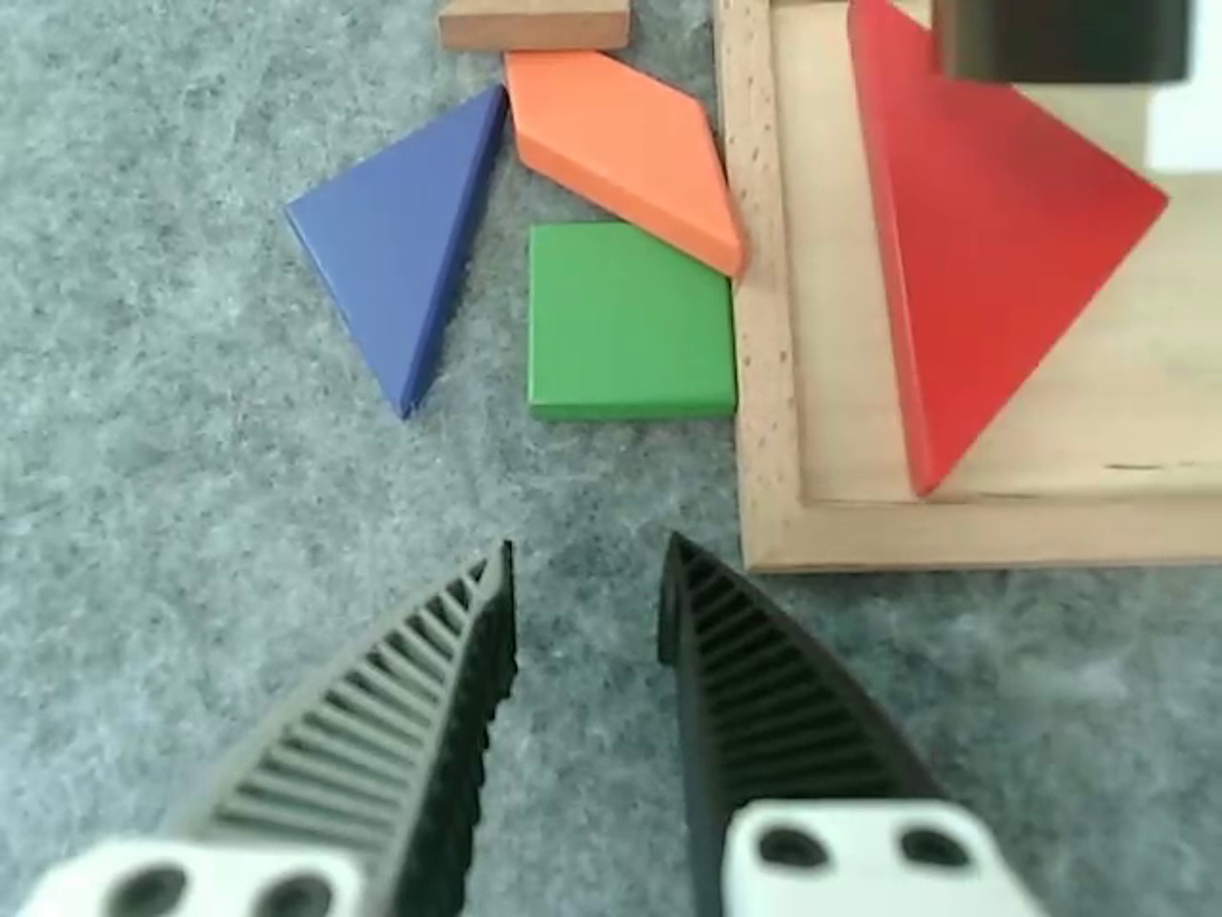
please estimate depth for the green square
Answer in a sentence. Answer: It's roughly 145 millimetres from the lens.
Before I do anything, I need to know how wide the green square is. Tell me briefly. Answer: Around 34 millimetres, I'd say.
